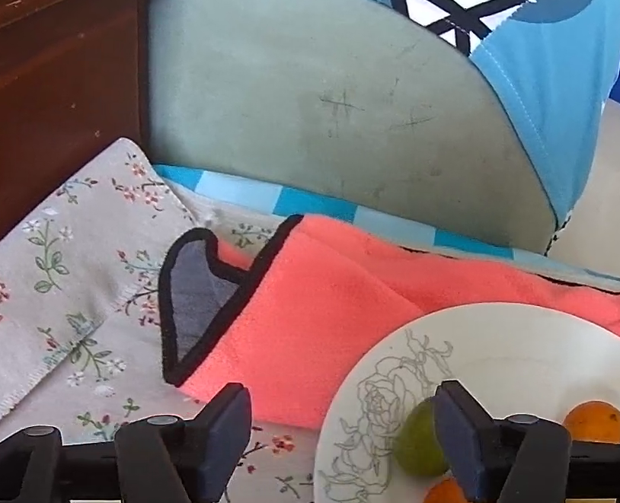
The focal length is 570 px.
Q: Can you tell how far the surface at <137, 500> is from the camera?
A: Around 7.6 cm.
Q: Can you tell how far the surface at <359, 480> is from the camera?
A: Around 21.3 cm.
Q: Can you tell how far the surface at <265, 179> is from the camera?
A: Around 42.0 cm.
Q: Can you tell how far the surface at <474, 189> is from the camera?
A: Around 36.7 cm.
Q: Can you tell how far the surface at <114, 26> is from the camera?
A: Around 32.4 cm.
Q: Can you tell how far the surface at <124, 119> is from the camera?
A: Around 37.7 cm.
